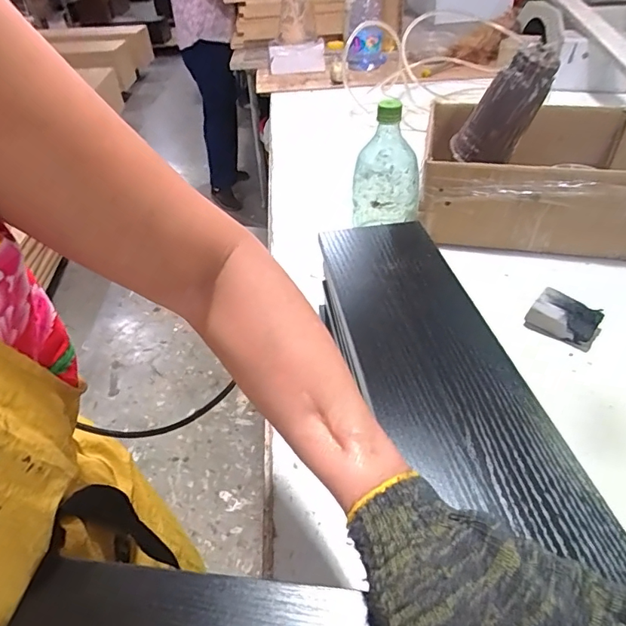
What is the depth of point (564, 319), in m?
0.528
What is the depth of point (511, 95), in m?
0.586
